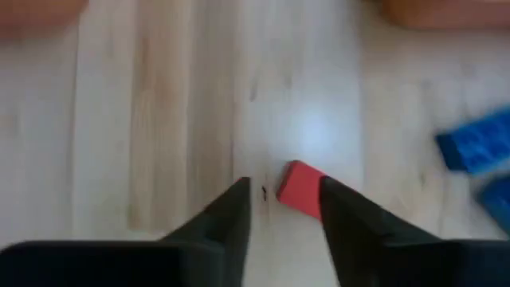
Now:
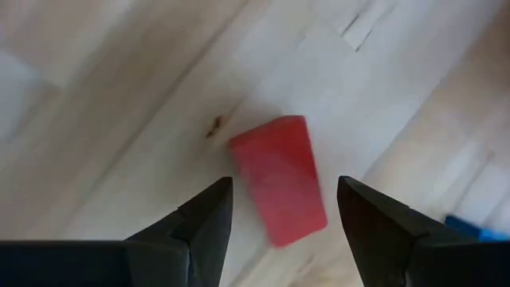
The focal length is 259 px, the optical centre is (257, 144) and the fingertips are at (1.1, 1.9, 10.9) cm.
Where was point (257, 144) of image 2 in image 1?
[290, 184]
